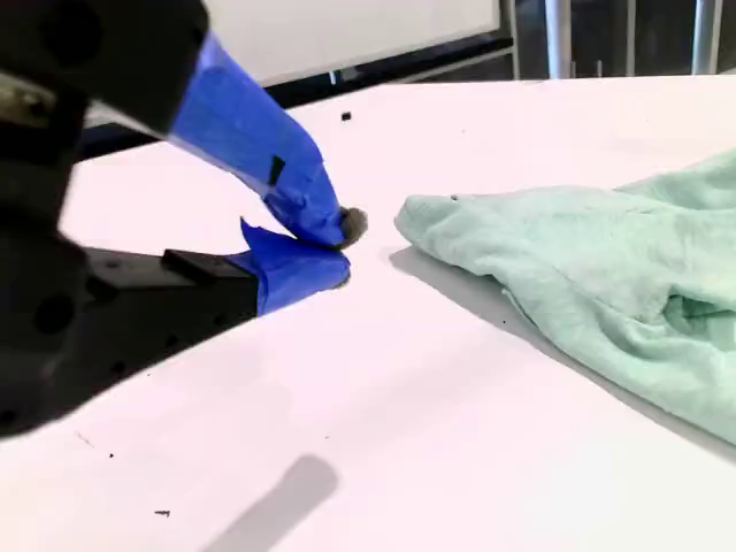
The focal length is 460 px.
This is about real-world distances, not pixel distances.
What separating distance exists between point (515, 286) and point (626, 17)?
1.96 metres

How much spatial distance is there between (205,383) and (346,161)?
36.1 cm

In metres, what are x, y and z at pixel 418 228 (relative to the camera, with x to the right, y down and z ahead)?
(0.028, -0.033, 0.274)

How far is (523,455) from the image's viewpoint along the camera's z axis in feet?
0.50

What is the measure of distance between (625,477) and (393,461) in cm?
7.4

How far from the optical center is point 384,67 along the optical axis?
4.560 ft

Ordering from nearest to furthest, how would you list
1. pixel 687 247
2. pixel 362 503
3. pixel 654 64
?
1. pixel 362 503
2. pixel 687 247
3. pixel 654 64

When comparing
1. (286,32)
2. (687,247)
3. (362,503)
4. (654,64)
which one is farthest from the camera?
(654,64)

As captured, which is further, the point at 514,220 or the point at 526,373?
the point at 514,220

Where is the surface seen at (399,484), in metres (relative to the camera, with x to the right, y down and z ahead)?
(0.009, 0.068, 0.152)

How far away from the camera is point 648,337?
0.579ft

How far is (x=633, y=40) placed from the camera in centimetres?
168.7

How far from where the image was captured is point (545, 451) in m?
0.15

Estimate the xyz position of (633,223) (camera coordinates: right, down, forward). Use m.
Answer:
(0.133, -0.030, 0.229)

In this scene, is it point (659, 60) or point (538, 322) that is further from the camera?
point (659, 60)

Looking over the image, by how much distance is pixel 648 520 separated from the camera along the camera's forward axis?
12.7cm

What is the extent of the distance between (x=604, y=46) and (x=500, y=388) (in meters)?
2.04

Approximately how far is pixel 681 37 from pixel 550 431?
1.98 metres

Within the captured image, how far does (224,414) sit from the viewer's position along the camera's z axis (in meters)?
0.20

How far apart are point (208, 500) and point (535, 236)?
0.19 meters

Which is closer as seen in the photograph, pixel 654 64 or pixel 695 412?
pixel 695 412

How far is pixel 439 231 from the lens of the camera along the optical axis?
0.846 ft

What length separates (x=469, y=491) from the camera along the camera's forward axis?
144mm
